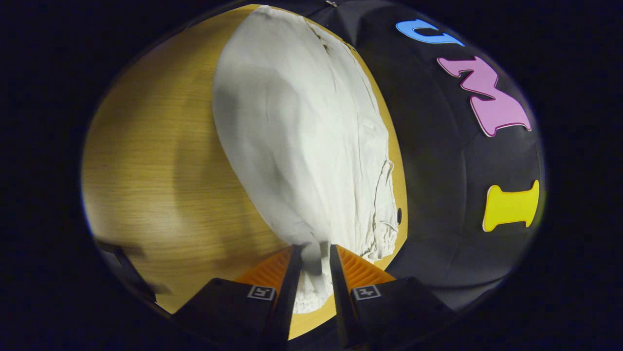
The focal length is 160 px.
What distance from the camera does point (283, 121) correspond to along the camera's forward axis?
14.3 cm

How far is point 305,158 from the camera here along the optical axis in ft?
0.514

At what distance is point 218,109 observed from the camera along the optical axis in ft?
0.324

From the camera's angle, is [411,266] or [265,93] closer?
[265,93]

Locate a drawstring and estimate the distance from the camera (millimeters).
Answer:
(388, 222), 301 millimeters

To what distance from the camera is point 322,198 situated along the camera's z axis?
0.550ft

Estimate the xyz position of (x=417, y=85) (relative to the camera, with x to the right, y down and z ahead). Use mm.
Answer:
(483, -489, 458)

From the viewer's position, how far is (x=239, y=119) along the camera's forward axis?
11.2cm

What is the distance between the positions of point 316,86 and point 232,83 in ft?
0.449

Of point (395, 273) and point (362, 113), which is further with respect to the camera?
point (395, 273)

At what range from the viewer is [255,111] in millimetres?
123

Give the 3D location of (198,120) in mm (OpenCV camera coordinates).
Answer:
(-88, -51, 88)

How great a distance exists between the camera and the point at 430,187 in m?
0.440

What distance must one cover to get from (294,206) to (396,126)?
624mm

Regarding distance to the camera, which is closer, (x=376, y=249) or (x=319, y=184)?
(x=319, y=184)

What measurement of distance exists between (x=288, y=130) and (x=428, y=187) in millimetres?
545

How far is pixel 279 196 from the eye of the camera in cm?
12.9

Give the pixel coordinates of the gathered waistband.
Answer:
(311, 284)
